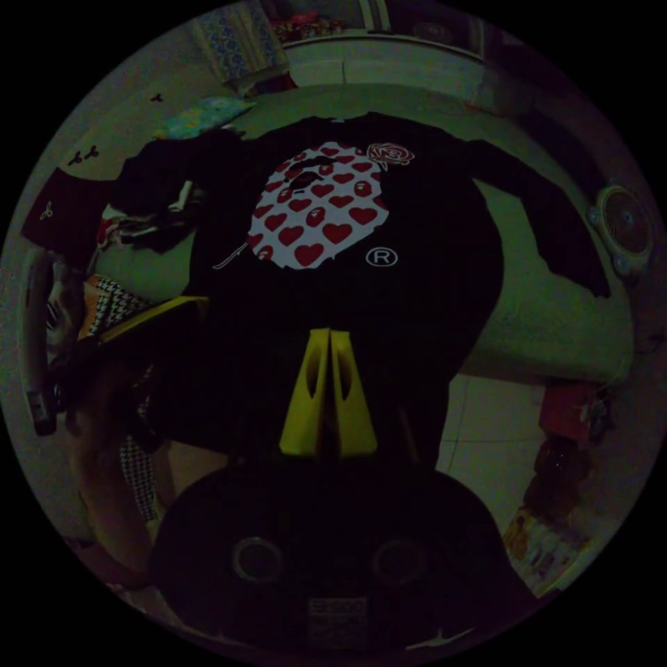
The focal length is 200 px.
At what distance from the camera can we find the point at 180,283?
0.403m

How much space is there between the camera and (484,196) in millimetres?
281

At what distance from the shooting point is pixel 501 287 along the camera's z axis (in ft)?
0.831

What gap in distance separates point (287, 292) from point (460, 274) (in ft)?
0.936

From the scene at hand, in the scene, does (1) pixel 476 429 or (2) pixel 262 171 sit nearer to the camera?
(2) pixel 262 171

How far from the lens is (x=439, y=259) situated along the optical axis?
277 mm

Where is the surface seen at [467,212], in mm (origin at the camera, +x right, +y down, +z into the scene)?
(251, -245, 274)

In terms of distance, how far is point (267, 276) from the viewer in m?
0.323

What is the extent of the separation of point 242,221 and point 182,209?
0.200 metres

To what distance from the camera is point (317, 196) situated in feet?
1.122

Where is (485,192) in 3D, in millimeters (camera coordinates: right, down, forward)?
(334, -331, 281)

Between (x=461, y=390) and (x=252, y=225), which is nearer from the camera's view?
(x=252, y=225)

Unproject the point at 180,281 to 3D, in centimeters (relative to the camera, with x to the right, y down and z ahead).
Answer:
(-41.2, -15.5, 40.3)

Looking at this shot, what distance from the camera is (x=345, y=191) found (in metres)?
0.335

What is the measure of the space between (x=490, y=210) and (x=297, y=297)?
43.8 cm

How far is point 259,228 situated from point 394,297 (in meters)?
0.308

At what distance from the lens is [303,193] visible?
351 mm

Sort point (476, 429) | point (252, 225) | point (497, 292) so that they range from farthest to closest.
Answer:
1. point (476, 429)
2. point (252, 225)
3. point (497, 292)

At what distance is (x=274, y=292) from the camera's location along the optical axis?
31.4 cm

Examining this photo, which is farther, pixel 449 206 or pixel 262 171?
pixel 262 171

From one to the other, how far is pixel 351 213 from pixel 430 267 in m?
0.176

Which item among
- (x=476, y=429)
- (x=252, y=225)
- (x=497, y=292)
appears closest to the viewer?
(x=497, y=292)

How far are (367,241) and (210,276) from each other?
0.326 metres
